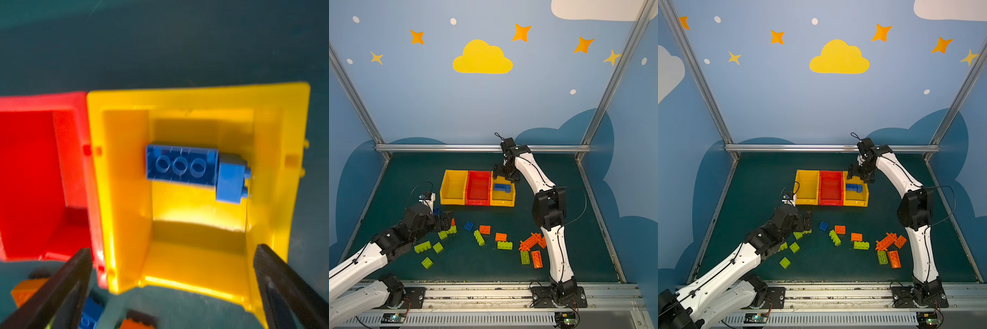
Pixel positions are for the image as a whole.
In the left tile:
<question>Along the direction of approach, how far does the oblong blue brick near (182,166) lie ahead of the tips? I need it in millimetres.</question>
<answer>81 mm.</answer>
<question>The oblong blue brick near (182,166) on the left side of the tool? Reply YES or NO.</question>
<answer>NO.</answer>
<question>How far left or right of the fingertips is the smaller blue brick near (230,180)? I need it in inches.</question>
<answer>Right: 2.1 in.</answer>
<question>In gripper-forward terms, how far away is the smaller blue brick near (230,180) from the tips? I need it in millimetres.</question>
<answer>59 mm.</answer>
